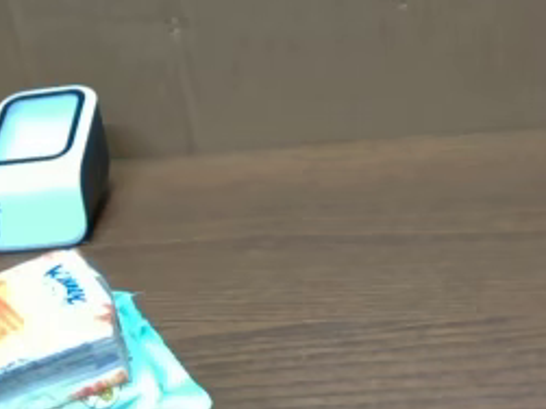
Let me know the depth of pixel (462, 236). Use m. Answer: about 0.463 metres
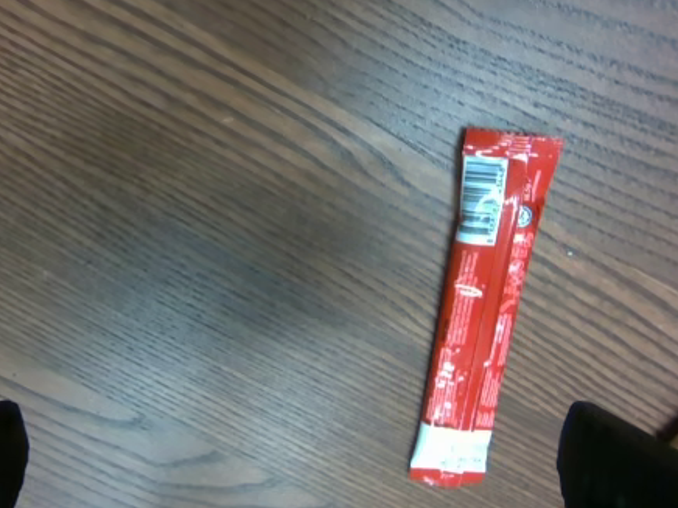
Let me know the depth of pixel (644, 114). Use m. Answer: about 0.198 metres
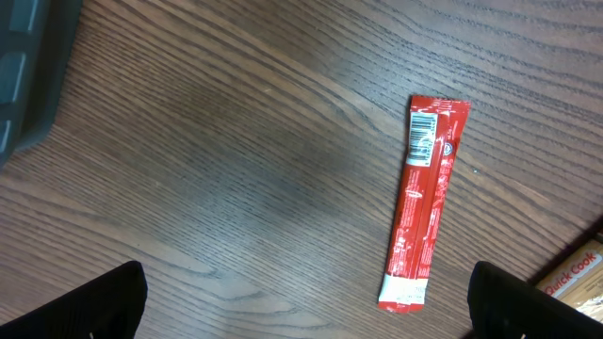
Let me know the depth of pixel (89, 222). Use m. Answer: about 0.228 metres
